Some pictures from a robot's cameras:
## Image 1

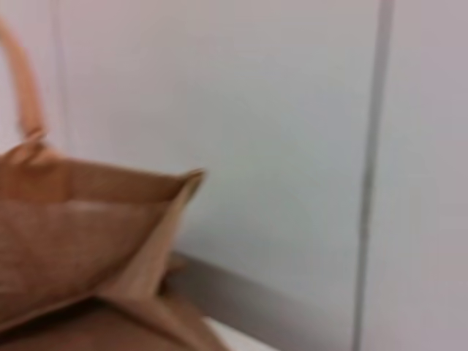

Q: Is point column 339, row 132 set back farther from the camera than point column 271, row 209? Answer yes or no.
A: no
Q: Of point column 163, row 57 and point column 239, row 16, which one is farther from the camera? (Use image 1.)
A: point column 163, row 57
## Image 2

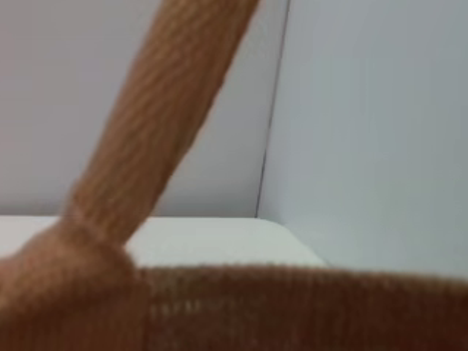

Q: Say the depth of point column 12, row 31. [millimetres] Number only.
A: 767
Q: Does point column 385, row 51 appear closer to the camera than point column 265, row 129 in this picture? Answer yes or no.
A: yes
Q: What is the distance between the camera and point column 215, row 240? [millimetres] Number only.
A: 834
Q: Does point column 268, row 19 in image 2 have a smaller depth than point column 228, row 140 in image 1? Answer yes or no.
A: no
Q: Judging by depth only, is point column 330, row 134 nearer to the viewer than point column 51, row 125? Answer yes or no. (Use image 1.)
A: yes
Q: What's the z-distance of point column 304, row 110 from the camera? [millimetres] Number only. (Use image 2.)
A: 846
